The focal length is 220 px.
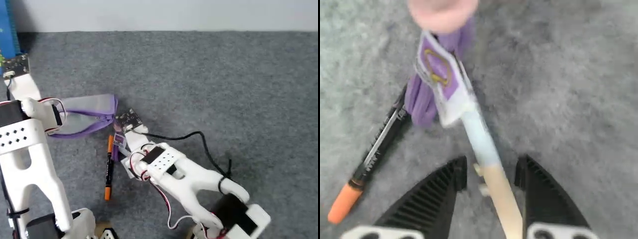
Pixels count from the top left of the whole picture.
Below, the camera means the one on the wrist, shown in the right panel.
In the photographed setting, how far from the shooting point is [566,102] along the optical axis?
0.427 feet

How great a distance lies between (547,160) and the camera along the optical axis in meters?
0.131

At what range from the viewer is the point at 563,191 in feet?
0.314

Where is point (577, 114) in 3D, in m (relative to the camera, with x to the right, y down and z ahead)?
(0.054, -0.003, 0.130)

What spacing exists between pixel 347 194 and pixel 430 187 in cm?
6.2

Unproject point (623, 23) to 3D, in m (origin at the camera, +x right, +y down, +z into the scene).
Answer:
(0.080, -0.055, 0.128)

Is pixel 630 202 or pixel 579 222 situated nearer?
pixel 579 222

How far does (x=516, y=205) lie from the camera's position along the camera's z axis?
0.125 m

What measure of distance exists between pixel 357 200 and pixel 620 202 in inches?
6.17

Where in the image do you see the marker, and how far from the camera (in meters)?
(374, 149), 0.131 meters

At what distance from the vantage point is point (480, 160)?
0.126m

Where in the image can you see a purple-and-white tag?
(439, 74)

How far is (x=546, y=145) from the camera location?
131 mm

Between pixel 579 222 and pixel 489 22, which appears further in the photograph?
pixel 489 22

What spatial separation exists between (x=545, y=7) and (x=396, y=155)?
0.125 meters

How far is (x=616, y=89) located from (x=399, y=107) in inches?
4.96

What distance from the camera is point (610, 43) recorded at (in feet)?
0.421

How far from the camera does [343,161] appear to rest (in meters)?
0.139
